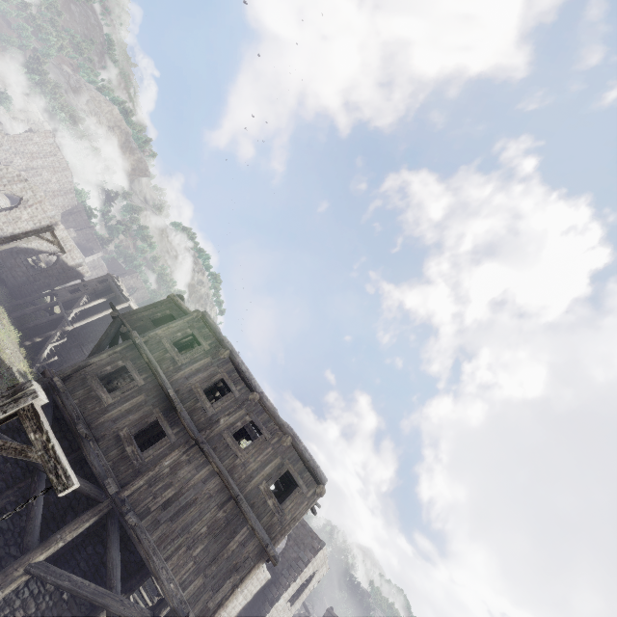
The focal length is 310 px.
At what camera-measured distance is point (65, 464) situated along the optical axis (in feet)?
12.8

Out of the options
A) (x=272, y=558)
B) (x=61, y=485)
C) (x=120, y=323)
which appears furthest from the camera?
(x=120, y=323)

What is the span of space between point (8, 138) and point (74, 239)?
1848 centimetres

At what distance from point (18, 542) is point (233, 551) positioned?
707 cm

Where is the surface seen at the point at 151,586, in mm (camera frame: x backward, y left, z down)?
(-21609, 10974, 19482)

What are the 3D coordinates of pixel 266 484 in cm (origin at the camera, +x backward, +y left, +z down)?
(-1137, 155, 648)

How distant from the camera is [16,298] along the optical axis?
3409 centimetres

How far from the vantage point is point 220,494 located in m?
10.8

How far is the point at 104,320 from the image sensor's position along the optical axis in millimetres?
33156

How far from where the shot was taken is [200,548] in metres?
9.96

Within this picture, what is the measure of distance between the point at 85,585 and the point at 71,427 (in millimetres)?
4433

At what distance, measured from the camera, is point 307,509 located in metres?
11.5

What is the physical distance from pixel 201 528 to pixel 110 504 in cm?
293

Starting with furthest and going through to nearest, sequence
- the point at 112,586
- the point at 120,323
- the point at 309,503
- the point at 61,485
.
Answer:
the point at 120,323, the point at 309,503, the point at 112,586, the point at 61,485

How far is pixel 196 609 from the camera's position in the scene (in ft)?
30.5

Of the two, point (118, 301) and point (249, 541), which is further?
point (118, 301)

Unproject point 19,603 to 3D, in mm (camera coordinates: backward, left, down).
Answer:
(-9539, 8928, 9107)

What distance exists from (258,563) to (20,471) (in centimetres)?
897

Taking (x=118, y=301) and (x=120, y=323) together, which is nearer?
(x=120, y=323)

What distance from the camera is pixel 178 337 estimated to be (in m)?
12.9

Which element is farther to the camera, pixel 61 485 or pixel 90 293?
pixel 90 293

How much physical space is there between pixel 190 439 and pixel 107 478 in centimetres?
264

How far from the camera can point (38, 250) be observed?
114 ft
